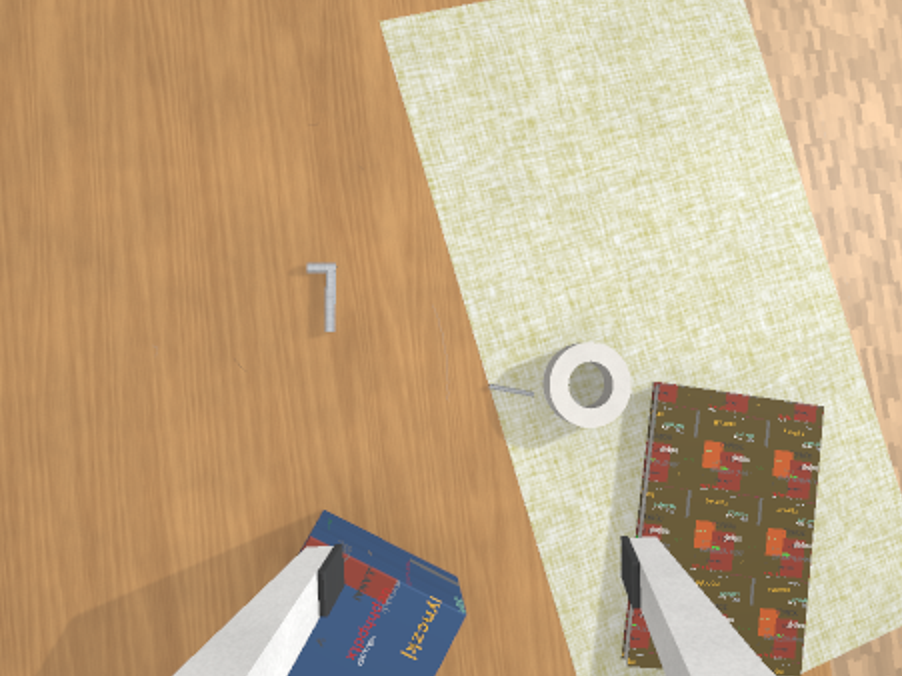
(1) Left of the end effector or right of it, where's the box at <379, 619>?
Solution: left
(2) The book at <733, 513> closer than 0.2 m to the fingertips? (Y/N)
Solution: N
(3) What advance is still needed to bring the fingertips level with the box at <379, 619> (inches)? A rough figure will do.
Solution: 7 in
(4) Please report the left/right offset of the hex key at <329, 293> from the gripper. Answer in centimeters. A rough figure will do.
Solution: left 11 cm
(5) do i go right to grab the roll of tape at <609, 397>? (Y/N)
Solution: Y
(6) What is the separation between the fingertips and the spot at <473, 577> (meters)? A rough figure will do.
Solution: 0.28 m
